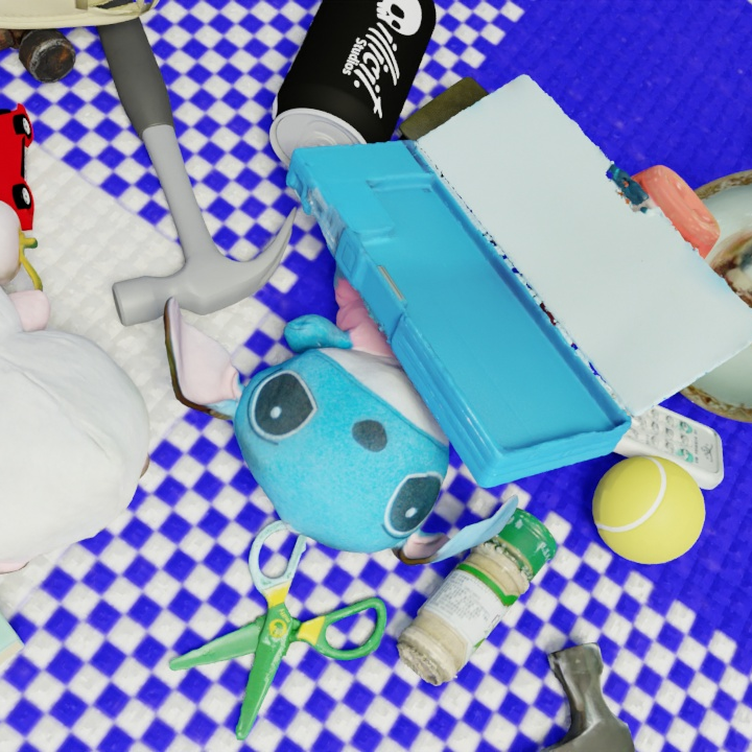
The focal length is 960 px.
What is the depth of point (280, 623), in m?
0.532
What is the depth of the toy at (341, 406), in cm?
55.9
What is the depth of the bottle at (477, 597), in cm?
55.1
